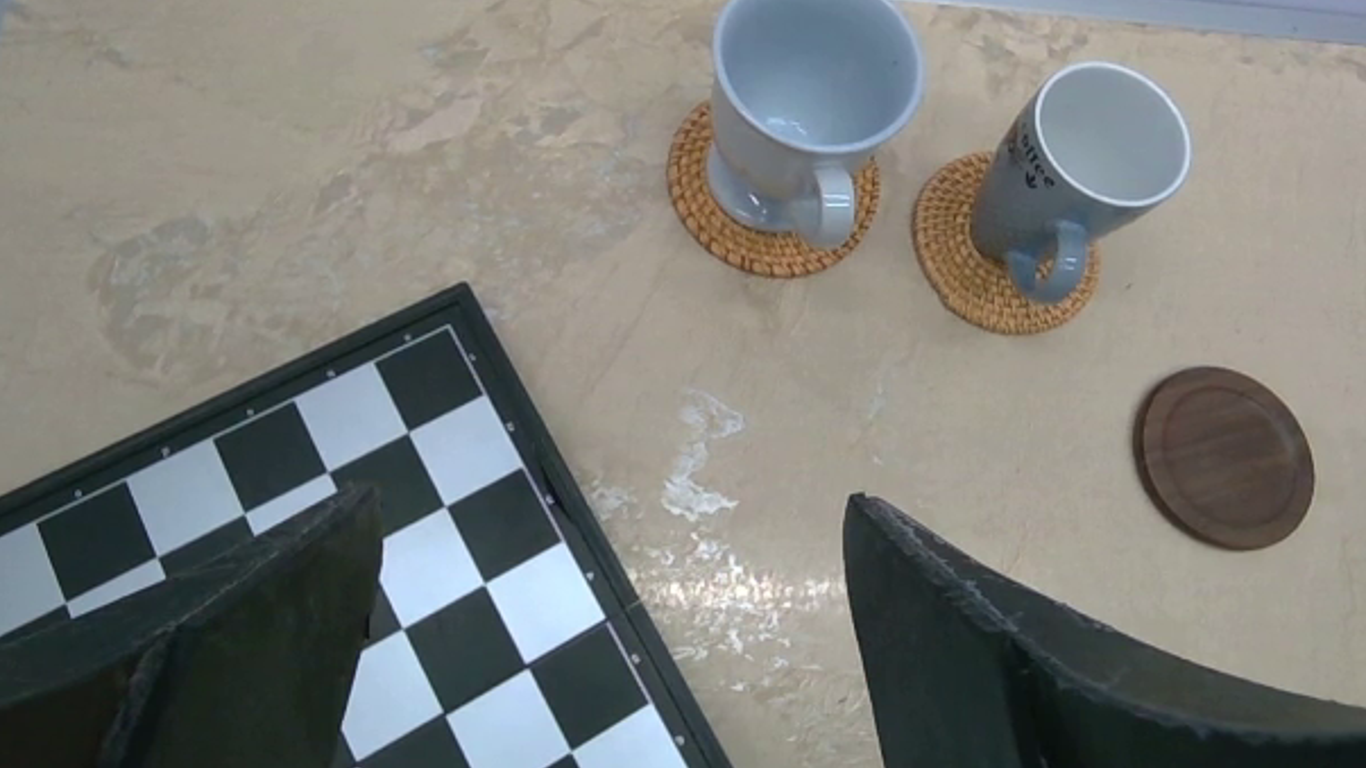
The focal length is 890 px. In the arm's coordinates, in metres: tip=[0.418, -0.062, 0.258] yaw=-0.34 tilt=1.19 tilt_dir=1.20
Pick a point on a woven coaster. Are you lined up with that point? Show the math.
Woven coaster: at (760, 252)
Going straight down, the gripper lands at: (587, 613)
Error right in the image ≈ 0.080 m
Error up in the image ≈ 0.170 m
Image right, in the arm's axes = (cos(yaw), sin(yaw)) = (cos(-0.34), sin(-0.34)) = (0.943, -0.333)
Image up, in the arm's axes = (-sin(yaw), cos(yaw)) = (0.333, 0.943)
Move = error right × image right + error up × image up = 0.080 × (0.943, -0.333) + 0.170 × (0.333, 0.943) = (0.132, 0.134) m
Target = tip + move = (0.418, -0.062) + (0.132, 0.134) = (0.550, 0.072) m
Length of the move = √(0.132² + 0.134²) = 0.188 m
Lined up (within 0.02 m)? 0.188 ≥ 0.02, so no
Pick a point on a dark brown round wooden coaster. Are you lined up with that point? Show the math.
Dark brown round wooden coaster: at (1226, 467)
Going straight down, the gripper lands at: (587, 613)
Error right in the image ≈ 0.305 m
Error up in the image ≈ 0.068 m
Image right, in the arm's axes = (cos(yaw), sin(yaw)) = (cos(-0.34), sin(-0.34)) = (0.943, -0.333)
Image up, in the arm's axes = (-sin(yaw), cos(yaw)) = (0.333, 0.943)
Move = error right × image right + error up × image up = 0.305 × (0.943, -0.333) + 0.068 × (0.333, 0.943) = (0.310, -0.037) m
Target = tip + move = (0.418, -0.062) + (0.310, -0.037) = (0.728, -0.099) m
Length of the move = √(0.310² + (-0.037)²) = 0.312 m
Lined up (within 0.02 m)? 0.312 ≥ 0.02, so no
